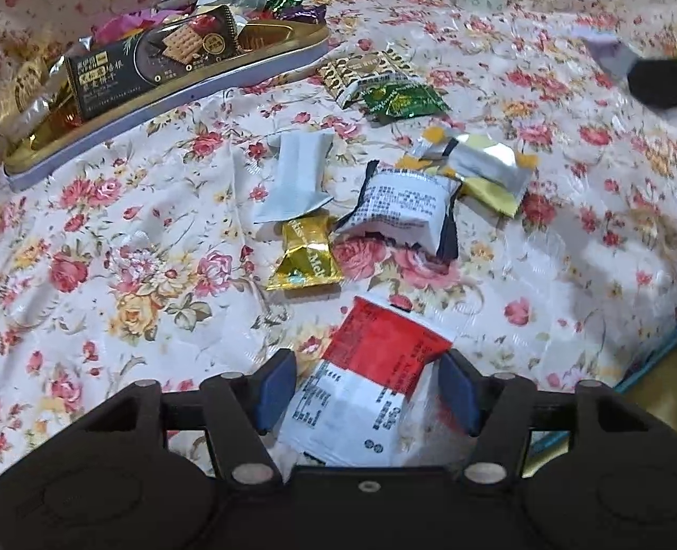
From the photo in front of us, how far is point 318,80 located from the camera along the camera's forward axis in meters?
0.29

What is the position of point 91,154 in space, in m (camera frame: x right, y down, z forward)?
(-0.189, -0.089, 0.246)

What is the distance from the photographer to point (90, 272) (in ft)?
0.64

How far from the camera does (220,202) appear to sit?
0.719 feet

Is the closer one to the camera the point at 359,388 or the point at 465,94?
the point at 359,388

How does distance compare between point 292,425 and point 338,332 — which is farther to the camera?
point 338,332

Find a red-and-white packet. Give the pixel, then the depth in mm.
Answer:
(367,381), 159 mm

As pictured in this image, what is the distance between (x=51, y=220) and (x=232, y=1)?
0.26 m

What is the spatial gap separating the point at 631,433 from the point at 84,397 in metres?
0.21

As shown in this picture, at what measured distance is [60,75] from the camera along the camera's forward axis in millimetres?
234

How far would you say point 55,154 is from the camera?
233 millimetres

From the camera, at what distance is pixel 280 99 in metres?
0.28

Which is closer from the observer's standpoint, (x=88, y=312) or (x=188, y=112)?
(x=88, y=312)

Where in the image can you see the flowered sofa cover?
(103, 265)

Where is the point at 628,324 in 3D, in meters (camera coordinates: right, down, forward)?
(0.149, 0.027, 0.162)

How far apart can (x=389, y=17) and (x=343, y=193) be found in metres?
0.28

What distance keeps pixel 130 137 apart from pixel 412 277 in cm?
22.5

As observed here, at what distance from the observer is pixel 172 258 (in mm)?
199

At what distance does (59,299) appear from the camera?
186mm
